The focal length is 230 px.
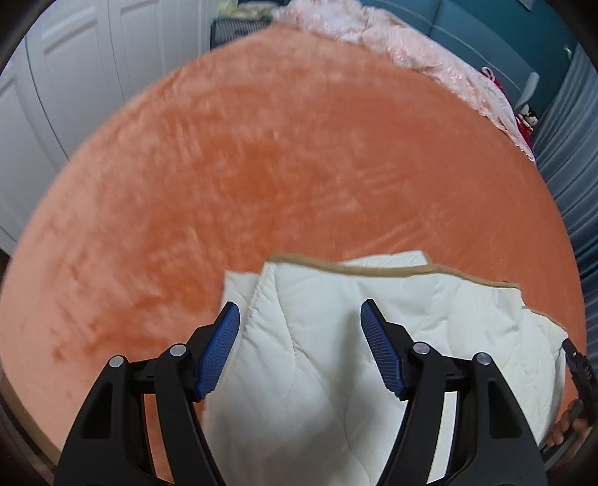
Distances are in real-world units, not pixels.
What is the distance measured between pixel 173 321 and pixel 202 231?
0.300ft

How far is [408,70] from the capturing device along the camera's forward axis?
760mm

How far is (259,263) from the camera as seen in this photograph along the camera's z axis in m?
0.214

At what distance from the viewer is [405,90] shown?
1.845ft

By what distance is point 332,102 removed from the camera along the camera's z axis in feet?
1.288

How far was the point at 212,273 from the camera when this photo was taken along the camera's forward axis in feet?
0.650

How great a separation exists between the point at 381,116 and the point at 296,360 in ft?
1.525

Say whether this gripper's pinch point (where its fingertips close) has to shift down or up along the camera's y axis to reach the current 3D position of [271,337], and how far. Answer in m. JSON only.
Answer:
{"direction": "down", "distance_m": 0.036}

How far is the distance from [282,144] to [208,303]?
0.227 m

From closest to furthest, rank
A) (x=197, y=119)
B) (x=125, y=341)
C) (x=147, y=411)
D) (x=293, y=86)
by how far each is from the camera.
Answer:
(x=147, y=411)
(x=125, y=341)
(x=197, y=119)
(x=293, y=86)

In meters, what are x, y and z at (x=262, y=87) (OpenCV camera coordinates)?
(-0.071, -0.307, 0.375)

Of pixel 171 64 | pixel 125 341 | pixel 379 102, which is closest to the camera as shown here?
pixel 125 341

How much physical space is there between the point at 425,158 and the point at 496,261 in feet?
0.757

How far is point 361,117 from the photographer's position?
1.260 feet

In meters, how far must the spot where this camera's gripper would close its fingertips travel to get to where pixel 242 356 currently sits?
0.071

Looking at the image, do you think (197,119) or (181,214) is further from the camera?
(197,119)

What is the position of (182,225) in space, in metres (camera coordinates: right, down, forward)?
(-0.117, -0.019, 0.213)

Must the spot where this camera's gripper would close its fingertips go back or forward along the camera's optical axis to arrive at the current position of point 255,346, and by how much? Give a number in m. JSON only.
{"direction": "forward", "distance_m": 0.030}

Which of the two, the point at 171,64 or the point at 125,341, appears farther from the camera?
the point at 171,64

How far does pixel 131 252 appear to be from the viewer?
18.7cm

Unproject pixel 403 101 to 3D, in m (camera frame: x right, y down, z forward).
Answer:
(0.288, -0.392, 0.498)

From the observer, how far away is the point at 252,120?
0.313m

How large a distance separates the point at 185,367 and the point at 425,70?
135.9cm

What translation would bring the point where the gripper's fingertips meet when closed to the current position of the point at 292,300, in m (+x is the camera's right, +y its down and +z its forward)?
(-0.004, 0.010, 0.049)

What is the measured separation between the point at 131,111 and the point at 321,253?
0.412 m

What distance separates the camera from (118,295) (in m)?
0.164

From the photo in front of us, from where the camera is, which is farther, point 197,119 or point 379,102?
point 379,102
